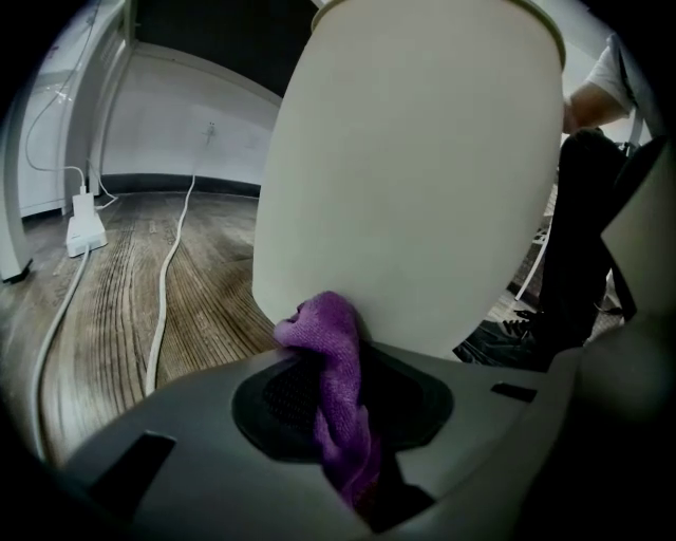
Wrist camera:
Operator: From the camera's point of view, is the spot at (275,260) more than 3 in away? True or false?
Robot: True
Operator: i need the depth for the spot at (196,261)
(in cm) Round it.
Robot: 21 cm
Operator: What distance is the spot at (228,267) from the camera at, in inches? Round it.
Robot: 9 in
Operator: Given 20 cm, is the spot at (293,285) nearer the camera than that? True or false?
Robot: True
